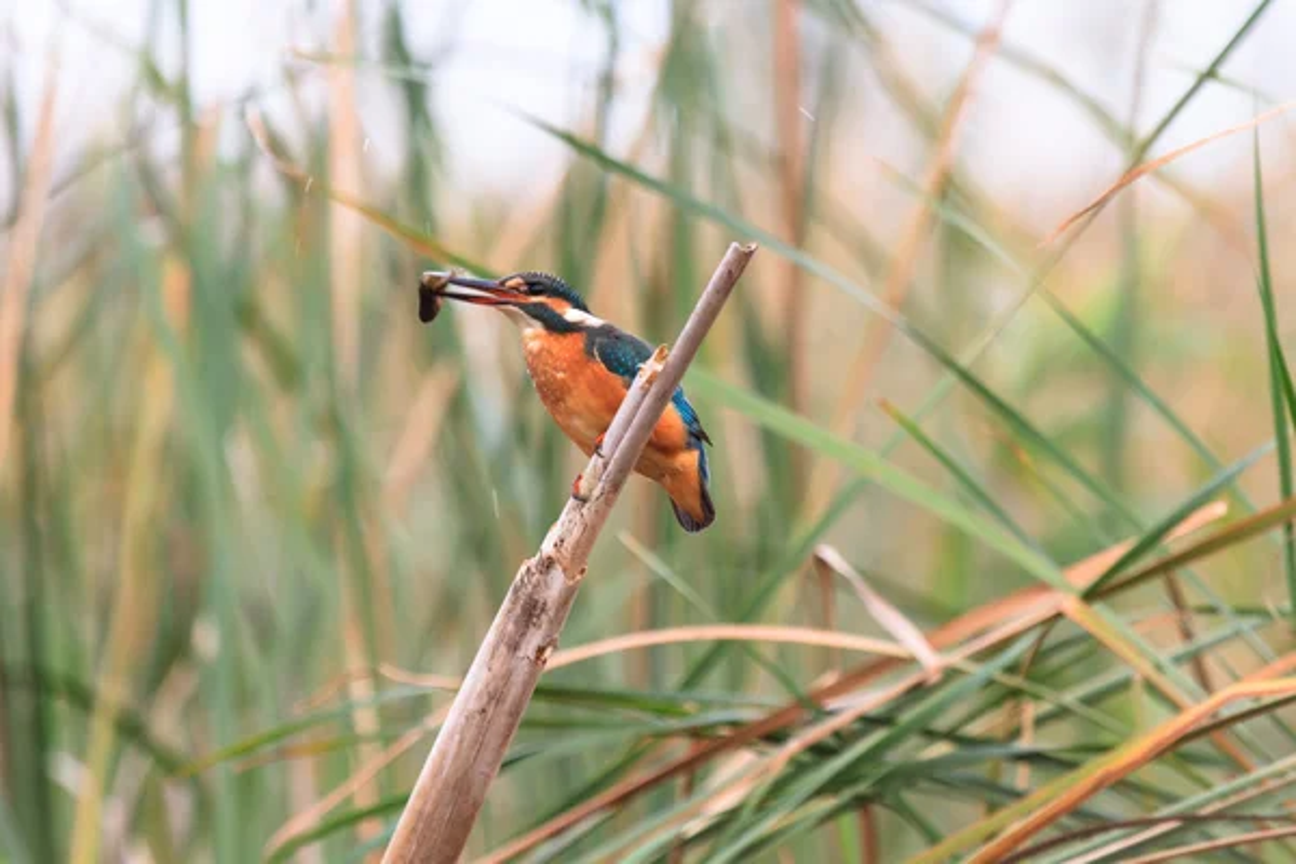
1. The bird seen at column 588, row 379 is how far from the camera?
about 91.2 cm
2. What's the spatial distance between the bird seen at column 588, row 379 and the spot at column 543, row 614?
about 9.7 cm
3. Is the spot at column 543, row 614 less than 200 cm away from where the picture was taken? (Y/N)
Y
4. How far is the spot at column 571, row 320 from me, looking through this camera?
about 94.2 cm
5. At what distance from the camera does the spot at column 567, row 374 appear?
about 91.3 cm
